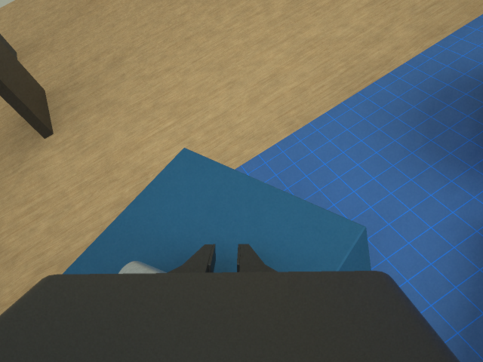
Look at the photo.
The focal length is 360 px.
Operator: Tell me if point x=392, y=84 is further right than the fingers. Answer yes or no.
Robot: Yes.
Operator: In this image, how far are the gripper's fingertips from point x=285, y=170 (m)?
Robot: About 0.186 m.
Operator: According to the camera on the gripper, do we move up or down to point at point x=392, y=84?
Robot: Up from the camera's view.
